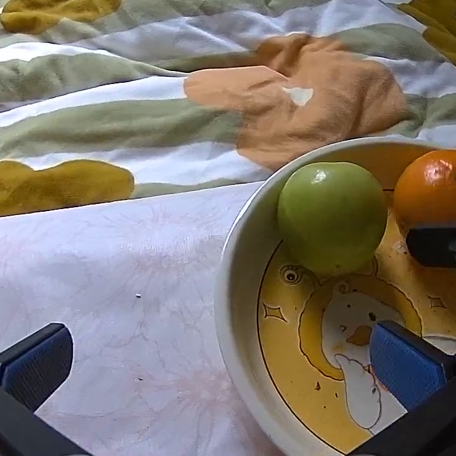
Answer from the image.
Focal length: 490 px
After a 90-degree counterclockwise rotation of the image, is the orange at pixel column 447, row 187 positioned above or below the green apple?

Above

In the camera image, the green apple is absent from which side of the orange at pixel column 447, row 187: right or left?

Right

